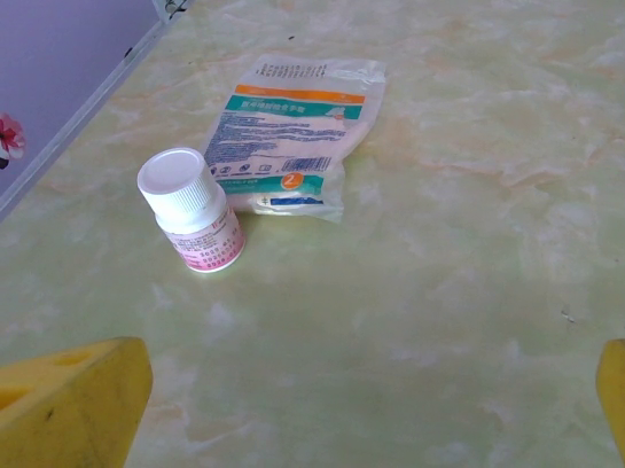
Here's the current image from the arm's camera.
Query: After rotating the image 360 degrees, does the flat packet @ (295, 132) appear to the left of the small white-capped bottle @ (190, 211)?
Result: No.
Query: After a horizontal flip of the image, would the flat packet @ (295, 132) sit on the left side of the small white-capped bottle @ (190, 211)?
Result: Yes.
